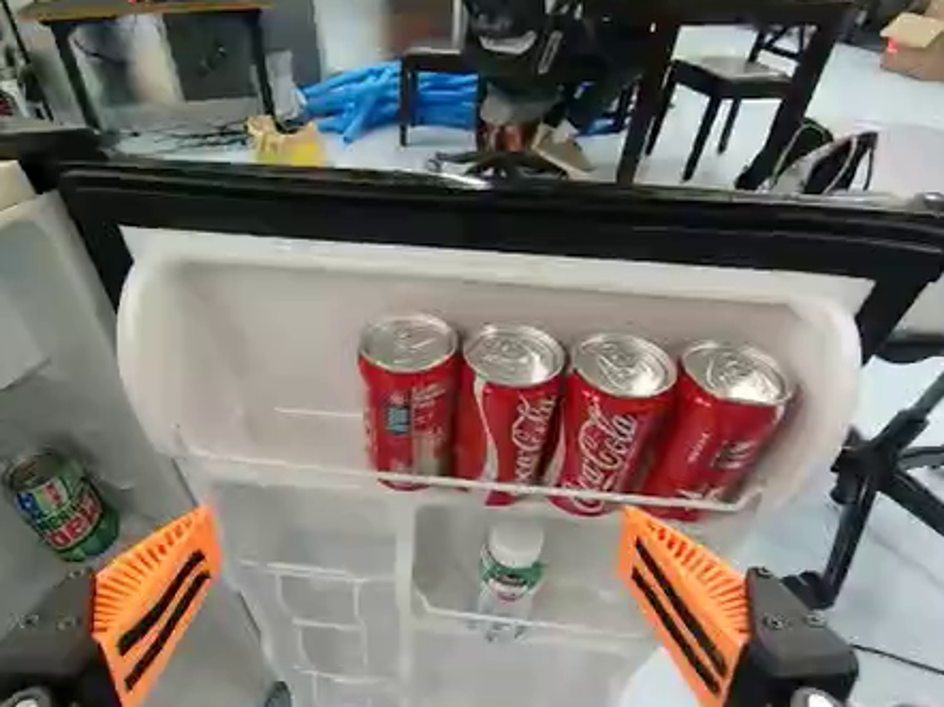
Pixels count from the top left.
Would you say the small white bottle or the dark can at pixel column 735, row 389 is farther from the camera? small white bottle
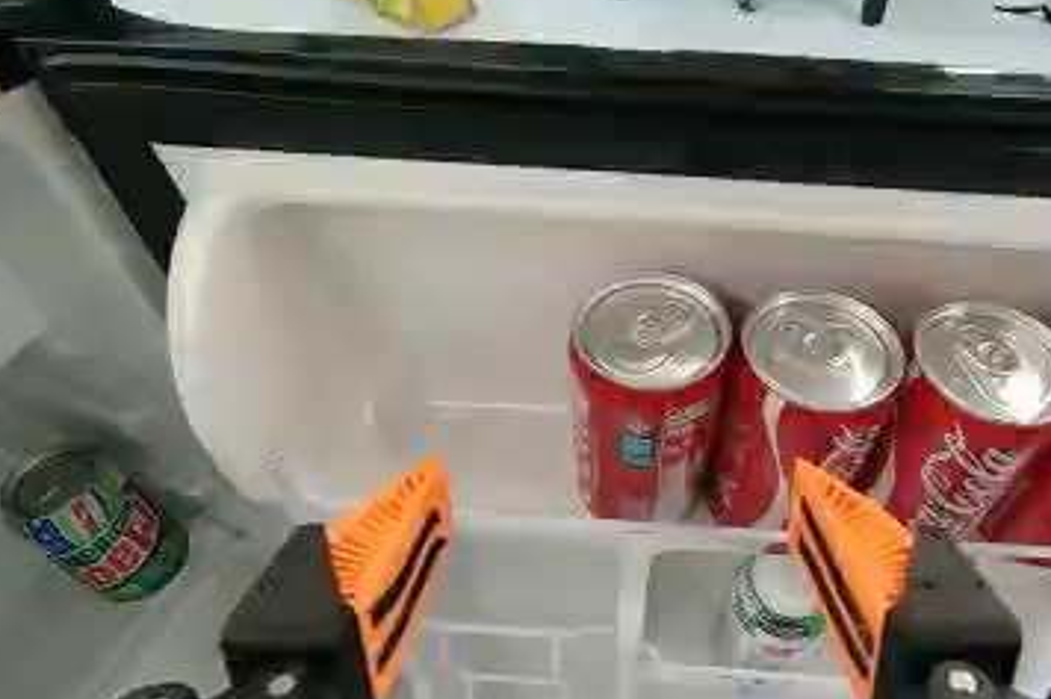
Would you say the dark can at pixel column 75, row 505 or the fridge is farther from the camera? dark can
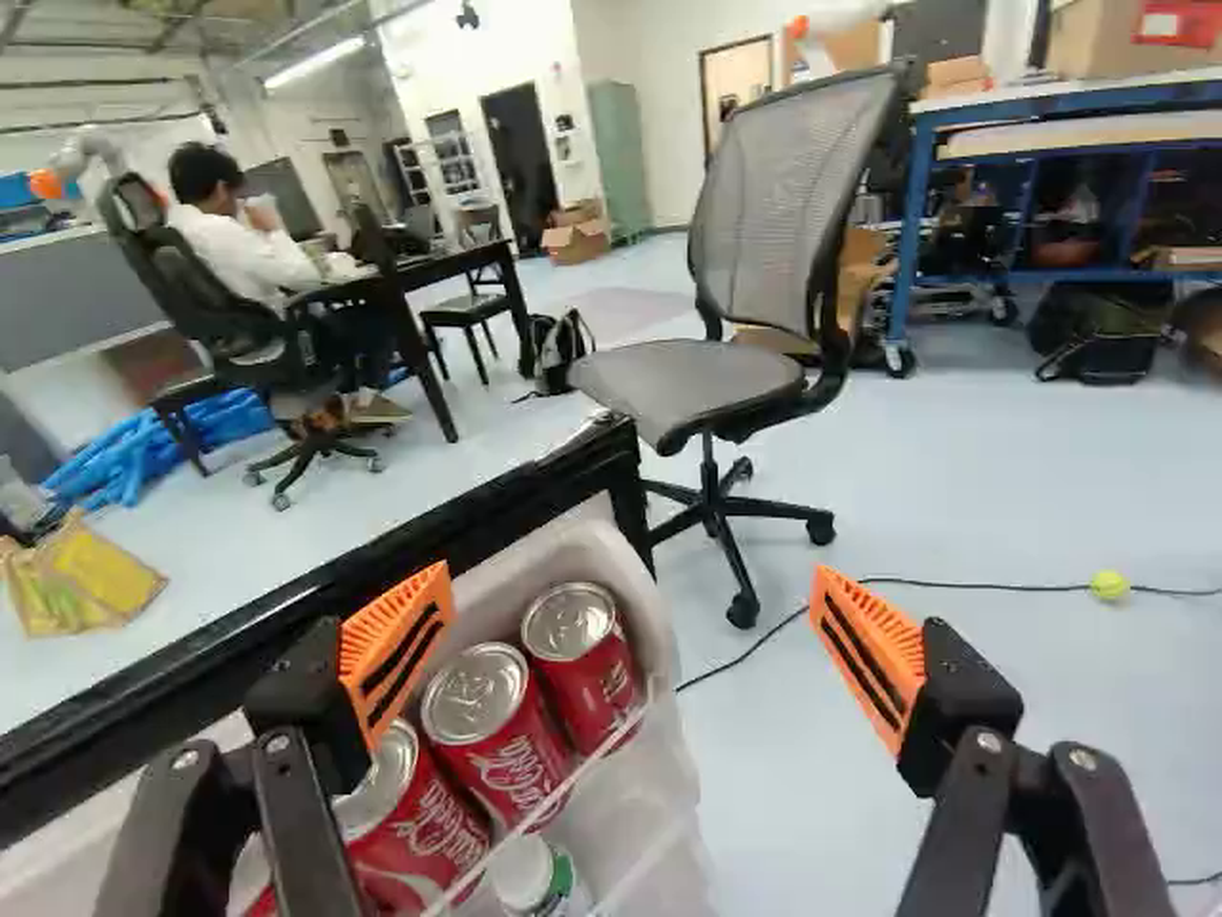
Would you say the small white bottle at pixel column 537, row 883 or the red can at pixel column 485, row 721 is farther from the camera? small white bottle
